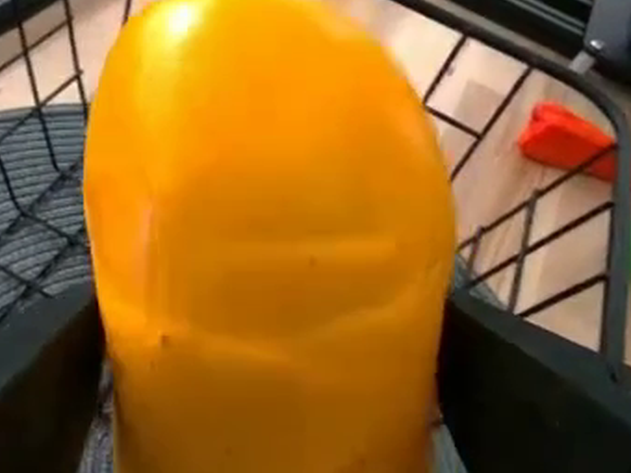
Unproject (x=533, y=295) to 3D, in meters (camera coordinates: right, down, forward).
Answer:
(0.106, 0.029, 0.319)

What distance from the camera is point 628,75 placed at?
1.473ft

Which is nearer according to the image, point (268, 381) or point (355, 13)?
point (268, 381)

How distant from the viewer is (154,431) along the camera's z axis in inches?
3.25

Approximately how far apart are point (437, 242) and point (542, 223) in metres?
0.286

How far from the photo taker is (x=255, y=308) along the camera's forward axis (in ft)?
0.256

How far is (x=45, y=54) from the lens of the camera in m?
0.311

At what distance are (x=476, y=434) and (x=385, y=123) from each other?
1.91 inches

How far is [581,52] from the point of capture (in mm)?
456

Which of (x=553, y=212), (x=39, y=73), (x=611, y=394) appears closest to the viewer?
(x=611, y=394)

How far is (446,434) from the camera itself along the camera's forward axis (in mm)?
254

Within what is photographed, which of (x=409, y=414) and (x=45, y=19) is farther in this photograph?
(x=45, y=19)

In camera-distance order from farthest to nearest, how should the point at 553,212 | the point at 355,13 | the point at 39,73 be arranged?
the point at 355,13 > the point at 553,212 > the point at 39,73

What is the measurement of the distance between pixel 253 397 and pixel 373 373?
1.7 cm

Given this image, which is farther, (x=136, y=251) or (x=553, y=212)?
(x=553, y=212)

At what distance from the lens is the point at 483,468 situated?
9.4 cm

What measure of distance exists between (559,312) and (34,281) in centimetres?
24.8

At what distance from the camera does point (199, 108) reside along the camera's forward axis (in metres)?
0.075

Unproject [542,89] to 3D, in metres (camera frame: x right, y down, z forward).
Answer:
(0.153, -0.101, 0.436)

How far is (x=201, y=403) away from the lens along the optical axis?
0.080 m

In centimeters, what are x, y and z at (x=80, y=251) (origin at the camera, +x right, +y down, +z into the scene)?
(-10.0, 0.7, 24.6)

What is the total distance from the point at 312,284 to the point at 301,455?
2.4 cm
